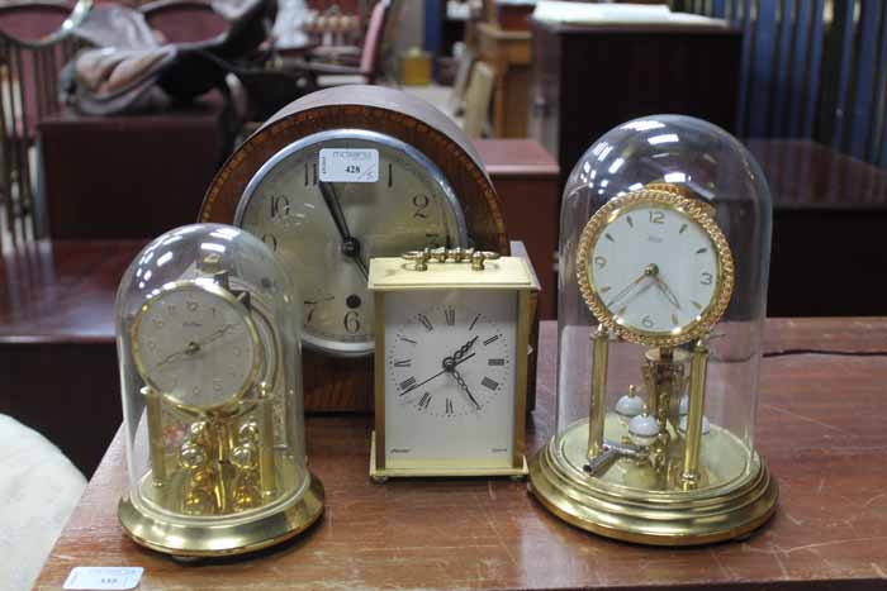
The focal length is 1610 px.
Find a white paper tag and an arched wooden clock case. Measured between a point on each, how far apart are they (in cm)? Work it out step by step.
White paper tag: at (349, 165), depth: about 119.7 cm
Arched wooden clock case: at (378, 119), depth: about 120.1 cm
Gap across the image: about 4.1 cm
Depth gap = 120.1 - 119.7 = 0.4 cm
Total distance = sqrt(gap across the image^2 + depth gap^2) = sqrt(4.1^2 + 0.4^2) = 4.1 cm
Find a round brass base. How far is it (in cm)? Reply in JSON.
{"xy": [651, 508], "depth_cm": 108.3}
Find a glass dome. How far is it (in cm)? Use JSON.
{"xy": [660, 335], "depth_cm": 110.1}
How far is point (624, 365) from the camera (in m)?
1.261
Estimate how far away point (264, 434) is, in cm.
109.0
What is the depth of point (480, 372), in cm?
115.2
